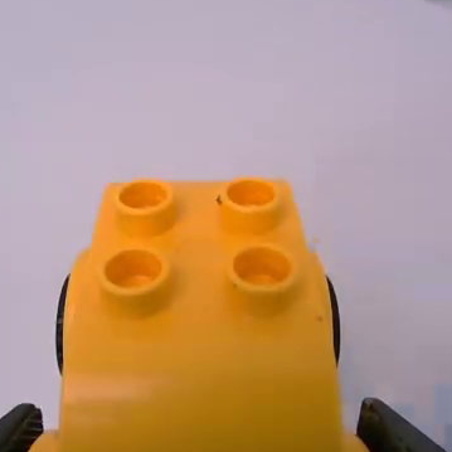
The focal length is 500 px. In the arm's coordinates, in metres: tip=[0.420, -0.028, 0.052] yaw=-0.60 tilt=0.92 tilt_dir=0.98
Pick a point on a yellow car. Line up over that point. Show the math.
Yellow car: pixel (199, 382)
Where the gripper would land: (197, 430)
Error right in the picture ≈ 0.001 m
Error up in the picture ≈ 0.002 m
Picture right, in the arm's axes = (cos(yaw), sin(yaw)) = (cos(-0.60), sin(-0.60)) = (0.825, -0.565)
Picture up, in the arm's axes = (-sin(yaw), cos(yaw)) = (0.565, 0.825)
Move = error right × picture right + error up × picture up = 0.001 × (0.825, -0.565) + 0.002 × (0.565, 0.825) = (0.002, 0.001) m
New position = tip + move = (0.420, -0.028) + (0.002, 0.001) = (0.422, -0.027) m
Length of the move = √(0.002² + 0.001²) = 0.002 m
Lined up to begin with (within 0.02 m)? 0.002 < 0.02, so yes
